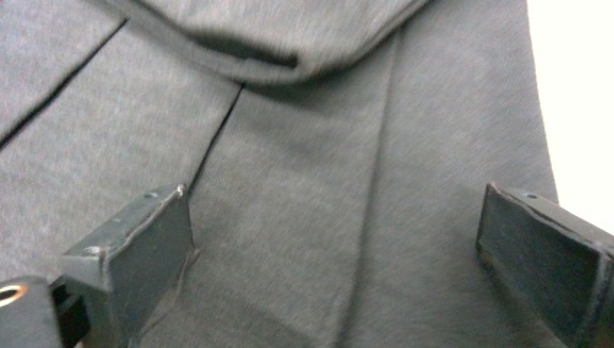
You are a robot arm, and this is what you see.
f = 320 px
Question: For this image, is the point at (16, 184) less than 0.2 m away from the camera? Write 1 for yes and 0 for no.
Answer: 1

Question: The point at (154, 110) farther than the point at (202, 163) by? Reply in plain English.
Answer: Subtracting the depth of the point at (202, 163) from that of the point at (154, 110) gives 0.024 m.

Question: What's the z-distance of the point at (459, 21) from the camera? Reply in plain English.
Answer: The depth of the point at (459, 21) is 0.142 m.

Question: please estimate depth for the point at (429, 63)
Reply in plain English.
Answer: The point at (429, 63) appears at a camera distance of 0.127 m.

Question: Depth estimate for the point at (511, 112), please. Reply in plain English.
Answer: The point at (511, 112) has a depth from the camera of 0.122 m.

